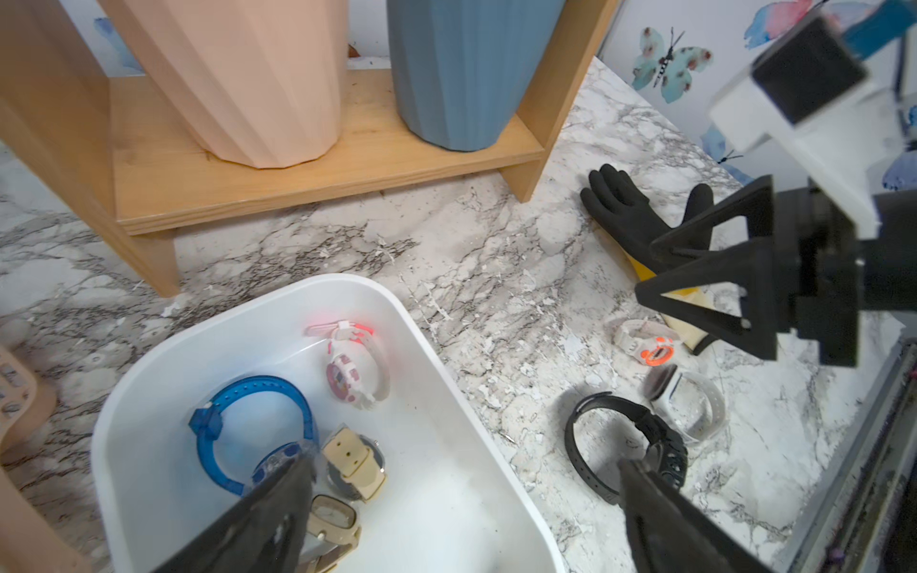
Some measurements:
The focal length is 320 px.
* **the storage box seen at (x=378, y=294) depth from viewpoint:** 227 mm
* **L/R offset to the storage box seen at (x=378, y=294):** 59 mm left
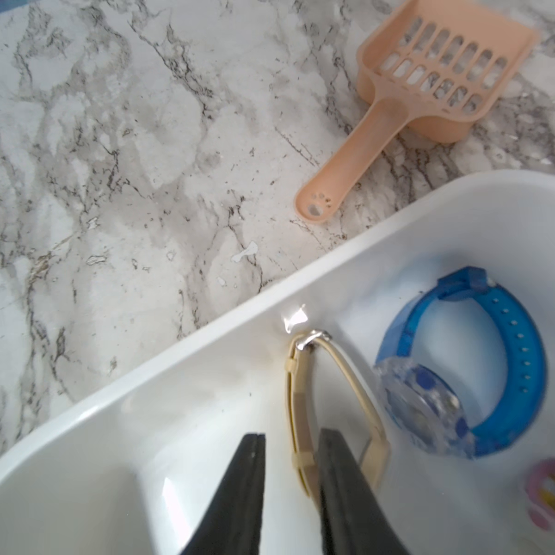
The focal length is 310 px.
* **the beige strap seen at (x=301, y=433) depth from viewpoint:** 134 mm
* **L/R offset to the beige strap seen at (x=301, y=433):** 8 mm right
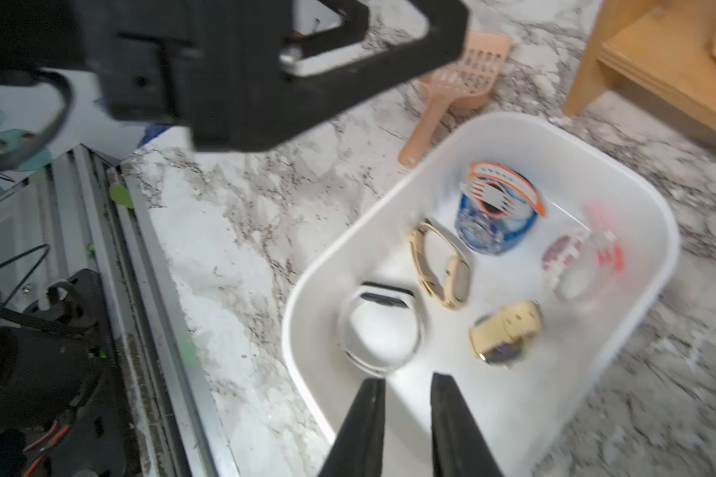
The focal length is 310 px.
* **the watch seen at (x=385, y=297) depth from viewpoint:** 246 mm
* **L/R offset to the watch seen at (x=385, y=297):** 11 mm left
